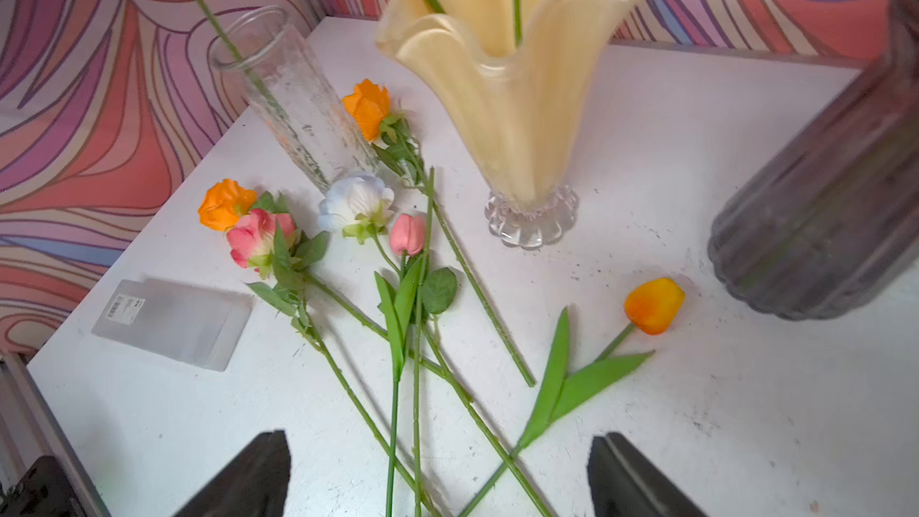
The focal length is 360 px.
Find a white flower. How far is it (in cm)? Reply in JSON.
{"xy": [357, 201], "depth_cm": 38.5}
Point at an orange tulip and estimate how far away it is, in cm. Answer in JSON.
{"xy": [654, 301], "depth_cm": 28.5}
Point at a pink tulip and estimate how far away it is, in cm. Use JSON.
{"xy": [407, 230], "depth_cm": 37.9}
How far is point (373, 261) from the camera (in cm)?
41.3
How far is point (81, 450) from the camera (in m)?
0.41
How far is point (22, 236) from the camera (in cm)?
49.4
